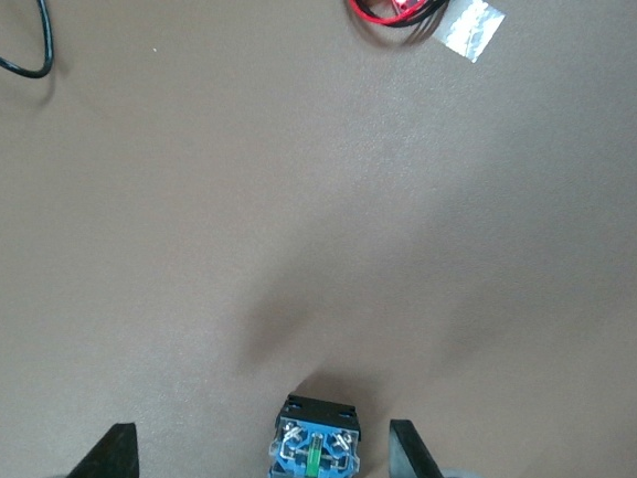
Question: distance left right from fingers to the black-and-blue push-button switch @ (314, 461) in millimeters? Return JSON. Positive means right.
Answer: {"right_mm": 19}

Question: Vertically, in the tool's frame, how far is it from the tool tip's line to the black-and-blue push-button switch @ (314, 461) in millimeters? Return JSON. Count down as positive.
Answer: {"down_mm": 15}

